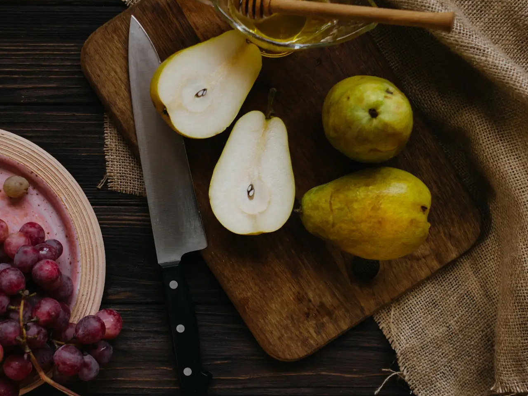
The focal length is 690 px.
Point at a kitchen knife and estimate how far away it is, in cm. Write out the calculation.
Pixel: (166, 209)
Endpoints: (135, 19), (198, 393)
Apparent size = √((198 − 135)² + (393 − 19)²) = 379 px
Physical size ≈ 30.7 cm
Distance = focal length × physical size ÷ apparent size = 690 × 30.7 ÷ 379 = 55.9 cm
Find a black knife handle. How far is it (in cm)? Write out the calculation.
Pixel: (184, 333)
Endpoints: (171, 266), (196, 394)
Apparent size = √((196 − 171)² + (394 − 266)²) = 130 px
Physical size ≈ 10.7 cm
Distance = focal length × physical size ÷ apparent size = 690 × 10.7 ÷ 130 = 56.8 cm
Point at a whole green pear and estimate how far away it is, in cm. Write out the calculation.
Pixel: (370, 213)
Endpoints: (302, 212), (426, 213)
Apparent size = √((426 − 302)² + (213 − 212)²) = 124 px
Physical size ≈ 9.2 cm
Distance = focal length × physical size ÷ apparent size = 690 × 9.2 ÷ 124 = 51.2 cm
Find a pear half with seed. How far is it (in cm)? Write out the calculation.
Pixel: (254, 177)
Endpoints: (247, 234), (261, 113)
Apparent size = √((261 − 247)² + (234 − 113)²) = 122 px
Physical size ≈ 9.4 cm
Distance = focal length × physical size ÷ apparent size = 690 × 9.4 ÷ 122 = 53.2 cm
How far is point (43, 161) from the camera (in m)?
0.57
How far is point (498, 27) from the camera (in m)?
0.55
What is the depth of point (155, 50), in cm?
55.8
